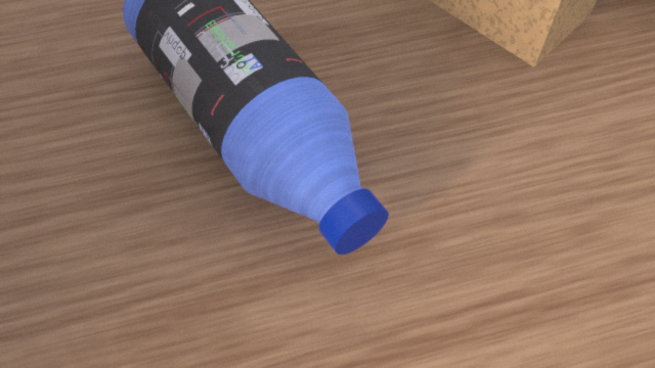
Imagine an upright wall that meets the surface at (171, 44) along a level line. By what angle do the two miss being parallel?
41 deg
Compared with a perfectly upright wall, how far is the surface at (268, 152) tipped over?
42 deg
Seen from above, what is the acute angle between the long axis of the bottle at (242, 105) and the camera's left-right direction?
55 deg
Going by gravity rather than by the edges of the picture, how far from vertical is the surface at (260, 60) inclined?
84 deg
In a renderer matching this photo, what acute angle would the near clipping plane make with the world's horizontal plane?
32 deg
